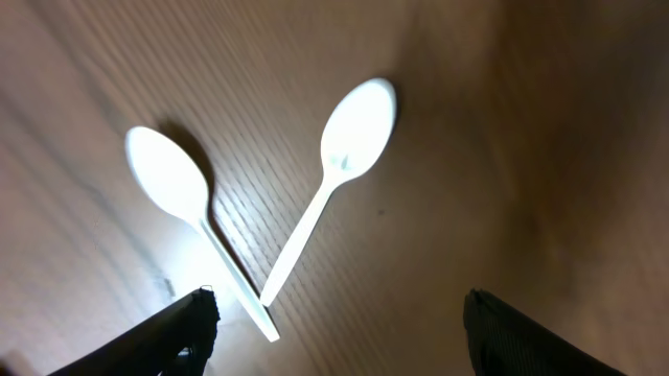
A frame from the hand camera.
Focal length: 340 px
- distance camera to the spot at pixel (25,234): 0.23 metres
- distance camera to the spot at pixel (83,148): 0.22 metres
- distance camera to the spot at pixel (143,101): 0.21 metres
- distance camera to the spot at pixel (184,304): 0.08 metres
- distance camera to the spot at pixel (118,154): 0.22 metres
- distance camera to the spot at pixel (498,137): 0.21 metres
